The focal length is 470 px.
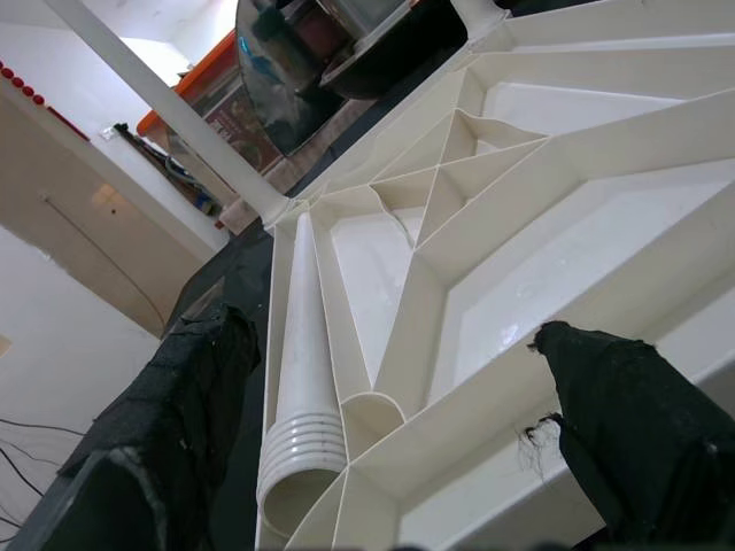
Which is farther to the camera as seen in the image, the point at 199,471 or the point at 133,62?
the point at 133,62

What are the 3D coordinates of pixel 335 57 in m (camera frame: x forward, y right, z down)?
(0.978, -0.073, -0.459)

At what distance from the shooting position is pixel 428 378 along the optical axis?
0.736ft

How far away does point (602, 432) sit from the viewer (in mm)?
80

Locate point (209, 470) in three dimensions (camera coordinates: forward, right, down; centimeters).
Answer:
(7.5, -2.6, 3.1)

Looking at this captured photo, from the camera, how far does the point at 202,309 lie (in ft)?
2.125

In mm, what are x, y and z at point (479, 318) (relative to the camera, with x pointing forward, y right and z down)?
(235, 55, 21)

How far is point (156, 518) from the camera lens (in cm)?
6.1

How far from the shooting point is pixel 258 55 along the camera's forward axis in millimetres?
1019

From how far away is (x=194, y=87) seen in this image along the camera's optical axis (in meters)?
1.033

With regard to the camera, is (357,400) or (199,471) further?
(357,400)

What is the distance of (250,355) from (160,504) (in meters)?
0.043

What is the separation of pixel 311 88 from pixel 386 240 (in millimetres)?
797

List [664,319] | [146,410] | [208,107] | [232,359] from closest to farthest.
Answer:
[146,410], [232,359], [664,319], [208,107]

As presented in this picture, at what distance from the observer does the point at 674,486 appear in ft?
0.209

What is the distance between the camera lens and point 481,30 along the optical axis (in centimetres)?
51.8

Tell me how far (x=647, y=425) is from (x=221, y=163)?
0.559m

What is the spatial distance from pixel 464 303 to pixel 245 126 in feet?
3.110

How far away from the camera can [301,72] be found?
1036mm

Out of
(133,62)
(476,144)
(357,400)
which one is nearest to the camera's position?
(357,400)

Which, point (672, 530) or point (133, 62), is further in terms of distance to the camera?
point (133, 62)

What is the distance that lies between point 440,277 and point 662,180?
0.389 ft
